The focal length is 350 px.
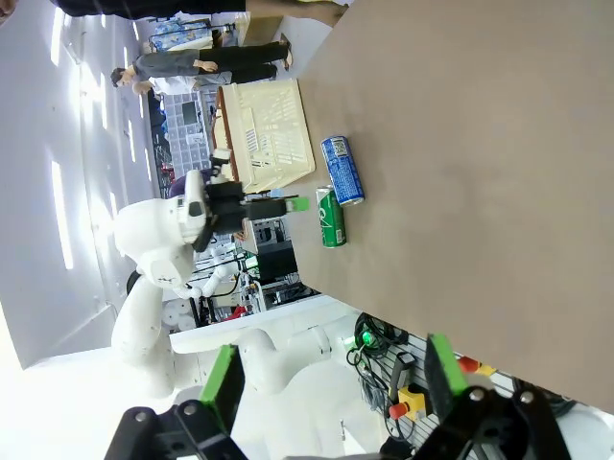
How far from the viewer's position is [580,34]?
0.593 ft

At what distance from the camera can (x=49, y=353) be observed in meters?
1.912

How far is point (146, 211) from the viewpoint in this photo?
543 millimetres

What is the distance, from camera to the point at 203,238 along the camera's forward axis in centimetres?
56.4

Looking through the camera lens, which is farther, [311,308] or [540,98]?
[311,308]

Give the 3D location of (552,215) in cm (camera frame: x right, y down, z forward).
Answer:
(21.9, -2.1, 26.4)

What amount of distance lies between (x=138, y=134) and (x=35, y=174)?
3.948 m

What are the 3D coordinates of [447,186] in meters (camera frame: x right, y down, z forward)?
(0.168, -0.064, 0.404)

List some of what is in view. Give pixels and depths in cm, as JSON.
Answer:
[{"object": "blue can", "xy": [342, 170], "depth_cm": 62.2}]

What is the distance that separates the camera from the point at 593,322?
0.755 feet

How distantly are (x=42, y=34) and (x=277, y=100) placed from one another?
3.579 metres

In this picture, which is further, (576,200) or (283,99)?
(283,99)

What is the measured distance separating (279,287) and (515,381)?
3483 millimetres

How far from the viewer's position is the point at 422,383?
78.6 centimetres

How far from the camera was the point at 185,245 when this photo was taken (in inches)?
22.65

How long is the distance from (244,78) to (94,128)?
2.494 m

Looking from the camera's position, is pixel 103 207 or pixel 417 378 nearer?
pixel 417 378

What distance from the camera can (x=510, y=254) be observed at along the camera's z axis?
324 mm
